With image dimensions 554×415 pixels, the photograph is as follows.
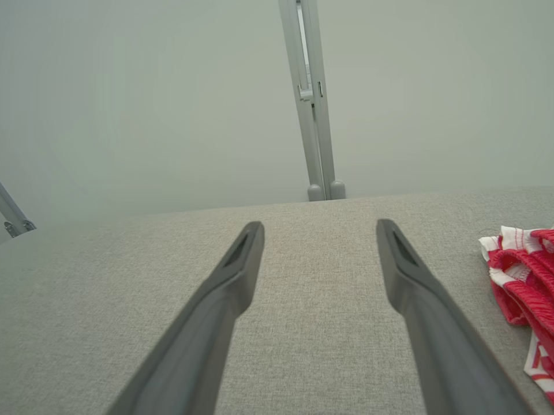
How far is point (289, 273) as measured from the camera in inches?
11.82

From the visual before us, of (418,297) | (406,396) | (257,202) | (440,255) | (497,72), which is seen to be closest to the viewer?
(418,297)

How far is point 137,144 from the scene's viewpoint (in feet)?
2.554

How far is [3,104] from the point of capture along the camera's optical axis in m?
0.780

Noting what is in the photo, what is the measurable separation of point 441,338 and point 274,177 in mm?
705

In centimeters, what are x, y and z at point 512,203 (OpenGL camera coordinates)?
(31.2, 0.6, -34.1)

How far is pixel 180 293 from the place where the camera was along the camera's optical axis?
313mm

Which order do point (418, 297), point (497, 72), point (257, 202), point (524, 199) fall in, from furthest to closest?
point (257, 202)
point (497, 72)
point (524, 199)
point (418, 297)

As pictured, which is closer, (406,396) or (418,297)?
(418,297)

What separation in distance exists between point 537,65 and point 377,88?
33.9 centimetres

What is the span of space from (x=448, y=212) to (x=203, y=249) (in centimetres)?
32.1

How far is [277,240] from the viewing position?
1.174ft

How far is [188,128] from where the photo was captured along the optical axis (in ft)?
2.422

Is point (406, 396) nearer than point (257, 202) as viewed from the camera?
Yes

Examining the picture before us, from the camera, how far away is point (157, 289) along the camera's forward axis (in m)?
0.328

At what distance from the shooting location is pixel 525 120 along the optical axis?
57.5cm

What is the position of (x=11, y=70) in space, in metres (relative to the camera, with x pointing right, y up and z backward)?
(-0.654, 0.339, -0.734)

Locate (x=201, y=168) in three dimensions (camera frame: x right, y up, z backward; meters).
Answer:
(-0.199, 0.106, -0.782)

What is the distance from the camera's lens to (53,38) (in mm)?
686

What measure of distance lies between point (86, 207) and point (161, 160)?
0.307 meters

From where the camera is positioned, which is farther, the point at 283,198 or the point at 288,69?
the point at 283,198

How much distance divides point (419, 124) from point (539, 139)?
0.285 meters

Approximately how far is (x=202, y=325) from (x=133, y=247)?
40.0 cm
